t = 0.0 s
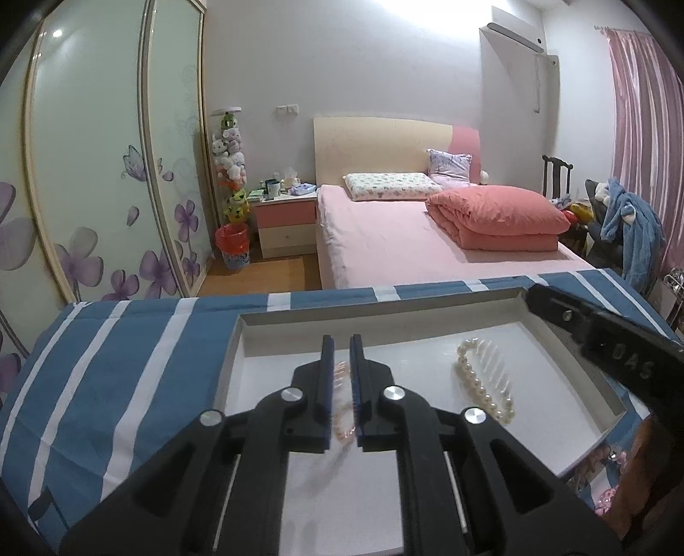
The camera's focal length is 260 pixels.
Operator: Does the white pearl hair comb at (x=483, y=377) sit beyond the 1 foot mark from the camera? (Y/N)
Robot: N.
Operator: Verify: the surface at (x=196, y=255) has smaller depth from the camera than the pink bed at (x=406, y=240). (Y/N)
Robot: N.
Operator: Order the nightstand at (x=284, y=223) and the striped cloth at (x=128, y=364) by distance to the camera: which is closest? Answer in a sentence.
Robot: Of the nightstand at (x=284, y=223) and the striped cloth at (x=128, y=364), the one in front from the camera's view is the striped cloth.
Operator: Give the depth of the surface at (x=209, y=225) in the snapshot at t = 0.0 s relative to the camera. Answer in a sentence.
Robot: Along the camera's viewing axis, the surface at (x=209, y=225) in the snapshot at t = 0.0 s is 6.3 feet out.
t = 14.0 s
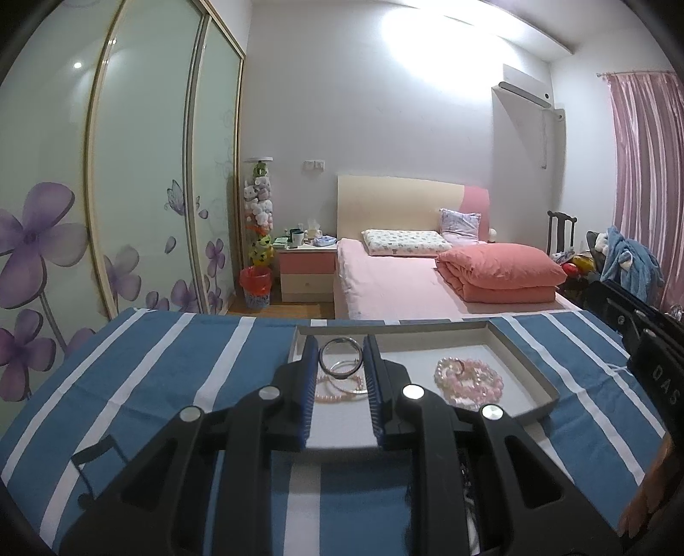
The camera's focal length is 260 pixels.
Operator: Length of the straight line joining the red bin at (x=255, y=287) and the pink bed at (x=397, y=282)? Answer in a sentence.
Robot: As the crow flies, the red bin at (x=255, y=287) to the pink bed at (x=397, y=282) is 3.6 feet.
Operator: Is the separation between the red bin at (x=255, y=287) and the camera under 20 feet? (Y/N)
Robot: Y.
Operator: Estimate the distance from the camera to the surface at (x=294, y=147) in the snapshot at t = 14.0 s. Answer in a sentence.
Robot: Along the camera's viewing axis, the surface at (x=294, y=147) in the snapshot at t = 14.0 s is 6.8 feet out.
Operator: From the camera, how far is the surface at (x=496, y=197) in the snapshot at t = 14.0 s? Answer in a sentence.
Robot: The distance from the camera to the surface at (x=496, y=197) in the snapshot at t = 14.0 s is 7.5 feet.
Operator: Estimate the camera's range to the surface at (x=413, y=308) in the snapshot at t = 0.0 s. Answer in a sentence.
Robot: From the lens, the surface at (x=413, y=308) in the snapshot at t = 0.0 s is about 0.8 feet away.
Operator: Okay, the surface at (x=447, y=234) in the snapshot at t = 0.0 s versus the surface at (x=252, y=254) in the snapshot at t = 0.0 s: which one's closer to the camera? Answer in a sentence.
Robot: Of the surface at (x=252, y=254) in the snapshot at t = 0.0 s and the surface at (x=447, y=234) in the snapshot at t = 0.0 s, the one nearer the lens is the surface at (x=447, y=234) in the snapshot at t = 0.0 s.
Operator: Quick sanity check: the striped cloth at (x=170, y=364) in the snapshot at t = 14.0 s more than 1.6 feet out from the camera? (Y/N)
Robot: N.
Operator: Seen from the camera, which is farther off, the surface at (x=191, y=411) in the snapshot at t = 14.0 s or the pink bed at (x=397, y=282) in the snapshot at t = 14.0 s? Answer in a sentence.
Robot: Given the surface at (x=191, y=411) in the snapshot at t = 14.0 s and the pink bed at (x=397, y=282) in the snapshot at t = 14.0 s, the farther one from the lens is the pink bed at (x=397, y=282) in the snapshot at t = 14.0 s.
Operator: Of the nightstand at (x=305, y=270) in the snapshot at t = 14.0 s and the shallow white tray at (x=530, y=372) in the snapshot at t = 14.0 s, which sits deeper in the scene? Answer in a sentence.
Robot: Between the nightstand at (x=305, y=270) in the snapshot at t = 14.0 s and the shallow white tray at (x=530, y=372) in the snapshot at t = 14.0 s, the greater distance from the camera belongs to the nightstand.
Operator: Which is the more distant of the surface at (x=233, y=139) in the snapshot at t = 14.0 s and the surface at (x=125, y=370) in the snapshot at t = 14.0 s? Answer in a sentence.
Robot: Of the surface at (x=233, y=139) in the snapshot at t = 14.0 s and the surface at (x=125, y=370) in the snapshot at t = 14.0 s, the camera is farther from the surface at (x=233, y=139) in the snapshot at t = 14.0 s.
